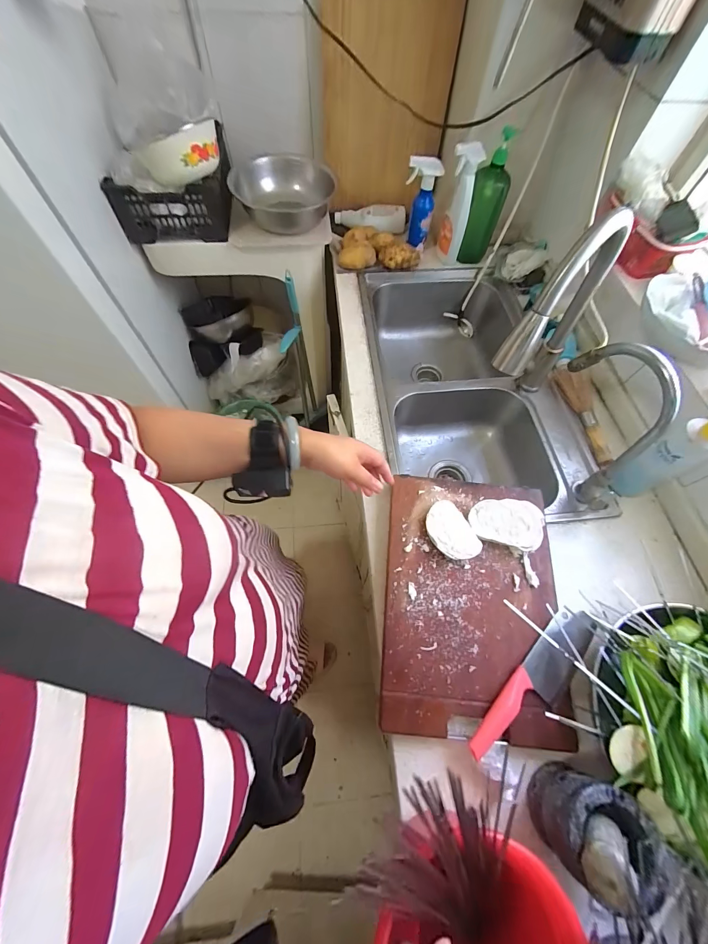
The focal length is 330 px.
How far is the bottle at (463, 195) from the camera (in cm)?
89.7
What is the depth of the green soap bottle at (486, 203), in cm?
91.9
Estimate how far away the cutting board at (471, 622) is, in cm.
54.5
